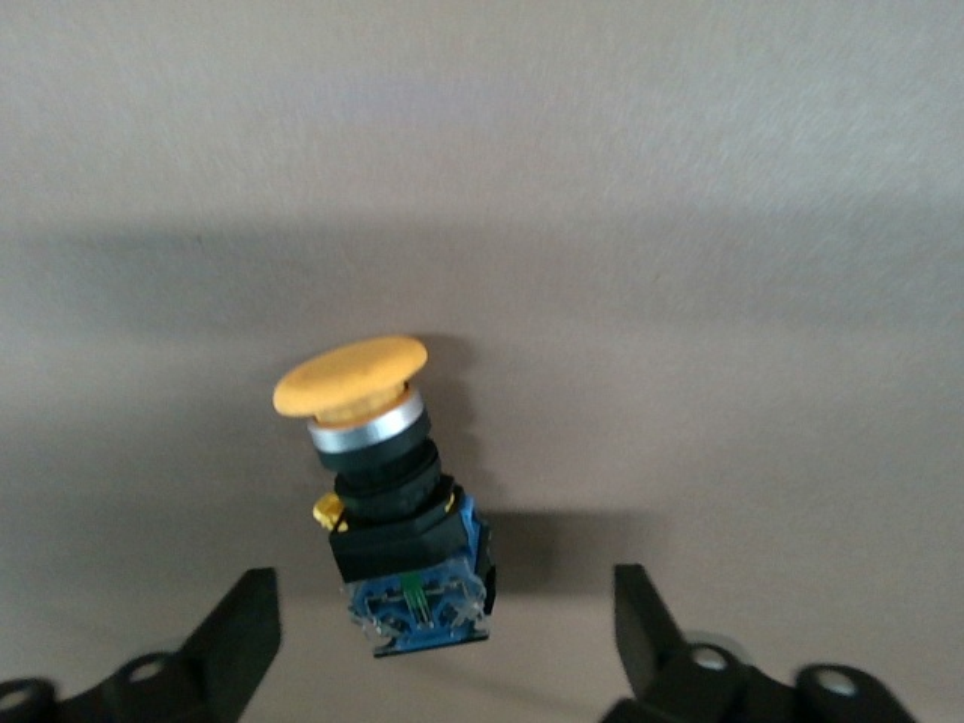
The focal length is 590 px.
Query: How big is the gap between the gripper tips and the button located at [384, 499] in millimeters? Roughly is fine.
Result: 41
